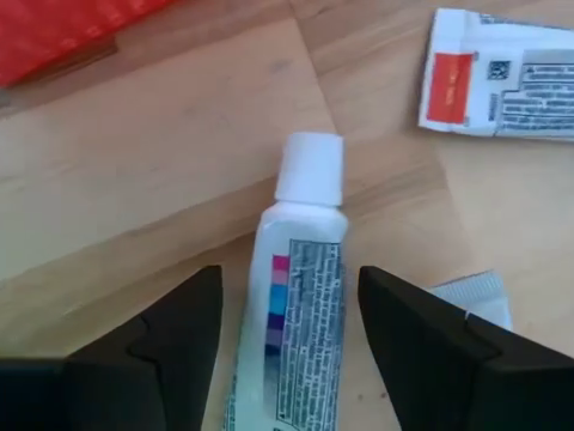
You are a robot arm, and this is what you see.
- Width across the white cap, please. Roughly is fine.
- 16 mm
